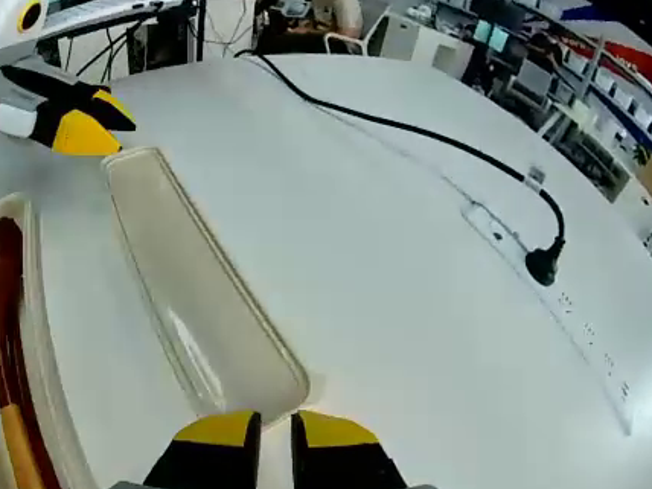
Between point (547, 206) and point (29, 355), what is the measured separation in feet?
1.806

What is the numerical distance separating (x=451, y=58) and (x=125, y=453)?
3.825 metres

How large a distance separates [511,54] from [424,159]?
3.893 metres

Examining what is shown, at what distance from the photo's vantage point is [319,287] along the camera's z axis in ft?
0.622

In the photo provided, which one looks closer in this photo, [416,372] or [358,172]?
[416,372]

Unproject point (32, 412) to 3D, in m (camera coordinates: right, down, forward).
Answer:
(-0.142, 0.082, 0.091)

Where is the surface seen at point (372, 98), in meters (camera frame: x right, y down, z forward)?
(0.075, -0.218, 0.442)

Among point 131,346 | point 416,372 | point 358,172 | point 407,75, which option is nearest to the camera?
point 131,346

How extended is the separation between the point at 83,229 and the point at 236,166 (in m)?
0.132

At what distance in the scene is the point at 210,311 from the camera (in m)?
0.161

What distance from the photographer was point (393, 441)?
0.137 meters

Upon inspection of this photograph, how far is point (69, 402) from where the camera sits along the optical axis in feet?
0.340

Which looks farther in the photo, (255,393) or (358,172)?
(358,172)

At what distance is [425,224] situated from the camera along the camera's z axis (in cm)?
25.8

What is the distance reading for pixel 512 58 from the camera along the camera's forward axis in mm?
2846

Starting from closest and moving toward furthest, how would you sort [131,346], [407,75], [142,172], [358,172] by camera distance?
[131,346], [142,172], [358,172], [407,75]

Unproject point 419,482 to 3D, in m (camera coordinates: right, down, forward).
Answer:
(0.052, 0.116, 0.123)

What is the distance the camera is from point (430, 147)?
1.209 feet

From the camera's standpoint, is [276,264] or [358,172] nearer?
[276,264]

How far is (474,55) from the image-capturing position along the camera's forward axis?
2.961m

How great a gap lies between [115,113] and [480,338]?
0.322m

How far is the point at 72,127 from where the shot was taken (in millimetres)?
153

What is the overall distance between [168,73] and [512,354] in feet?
1.727
